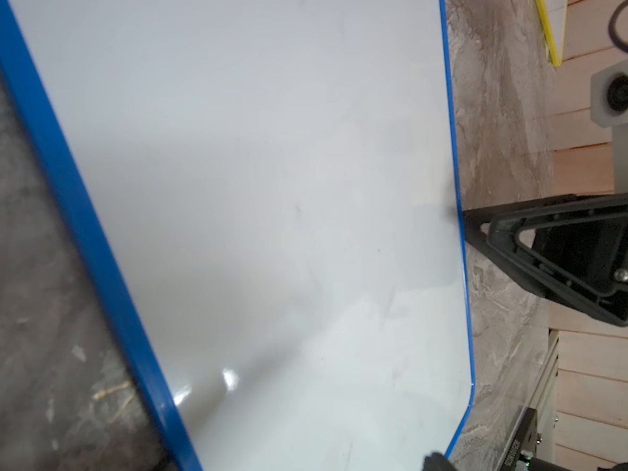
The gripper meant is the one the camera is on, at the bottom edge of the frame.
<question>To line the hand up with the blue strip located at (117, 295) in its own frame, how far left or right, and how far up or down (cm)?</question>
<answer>Left by 4.3 centimetres and up by 4.5 centimetres.</answer>
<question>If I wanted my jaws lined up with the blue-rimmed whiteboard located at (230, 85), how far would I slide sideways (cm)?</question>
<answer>Left by 2.0 centimetres.</answer>
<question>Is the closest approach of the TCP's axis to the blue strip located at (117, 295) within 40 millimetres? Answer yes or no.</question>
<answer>No.</answer>
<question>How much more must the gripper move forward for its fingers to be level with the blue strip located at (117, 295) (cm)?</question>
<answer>1.0 centimetres.</answer>
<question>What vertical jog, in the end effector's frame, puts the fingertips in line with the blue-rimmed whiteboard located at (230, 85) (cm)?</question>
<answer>Up by 8.6 centimetres.</answer>
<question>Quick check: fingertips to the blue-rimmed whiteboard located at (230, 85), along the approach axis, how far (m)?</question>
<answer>0.050 metres.</answer>
